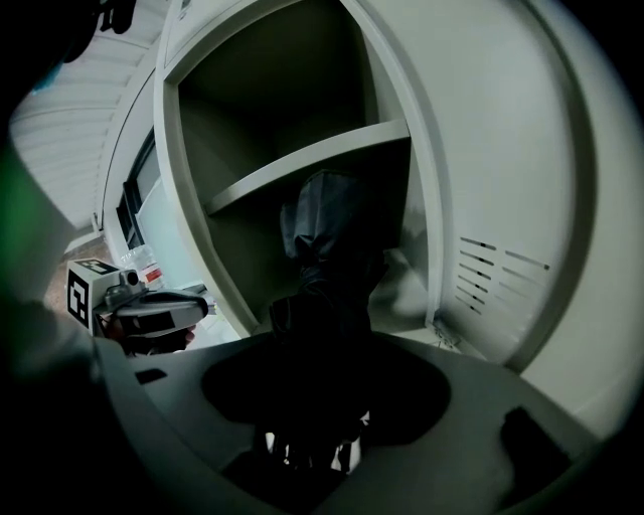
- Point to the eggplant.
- I can't find the eggplant in this picture.
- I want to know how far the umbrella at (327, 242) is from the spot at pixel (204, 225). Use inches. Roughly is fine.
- Approximately 7 in.
